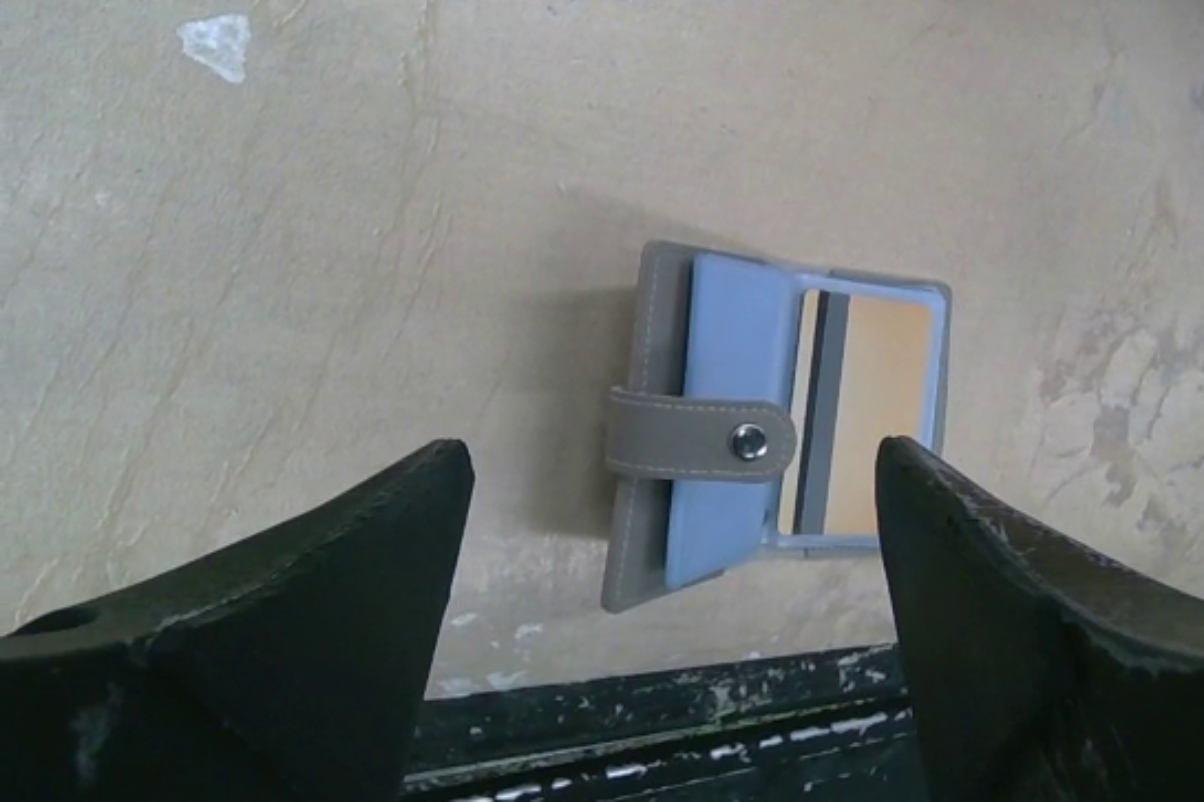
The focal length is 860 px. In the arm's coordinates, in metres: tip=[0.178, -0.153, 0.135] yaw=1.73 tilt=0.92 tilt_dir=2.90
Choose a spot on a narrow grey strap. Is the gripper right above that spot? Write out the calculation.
Narrow grey strap: pixel (659, 436)
Spot straight below the gripper: (496, 389)
Offset right in the image: about 0.027 m
Offset up in the image: about -0.007 m
Image right, in the arm's axes = (cos(yaw), sin(yaw)) = (cos(1.73), sin(1.73)) = (-0.159, 0.987)
Image up, in the arm's axes = (-sin(yaw), cos(yaw)) = (-0.987, -0.159)
Move = offset right * image right + offset up * image up = 0.027 * (-0.159, 0.987) + (-0.007) * (-0.987, -0.159) = (0.003, 0.028) m
Target = tip + move = (0.178, -0.153) + (0.003, 0.028) = (0.181, -0.125) m
Distance to move = sqrt(0.003^2 + 0.028^2) = 0.028 m
Lined up (within 0.02 m)? 0.028 >= 0.02, so no
